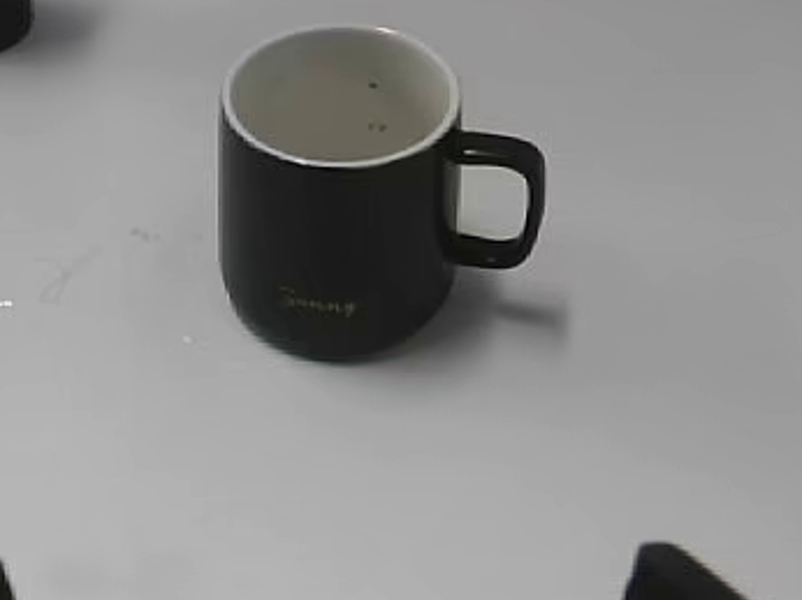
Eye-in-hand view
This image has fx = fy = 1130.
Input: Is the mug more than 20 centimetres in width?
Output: nope
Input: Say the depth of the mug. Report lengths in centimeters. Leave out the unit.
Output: 37.3
